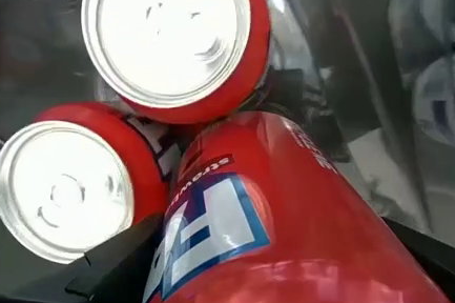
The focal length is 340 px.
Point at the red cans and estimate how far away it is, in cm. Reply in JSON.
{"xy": [176, 44], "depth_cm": 10.3}
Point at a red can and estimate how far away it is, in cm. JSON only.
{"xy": [289, 265], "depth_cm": 5.7}
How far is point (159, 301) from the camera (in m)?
0.062
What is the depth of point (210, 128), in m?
0.123
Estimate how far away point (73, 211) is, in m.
0.119
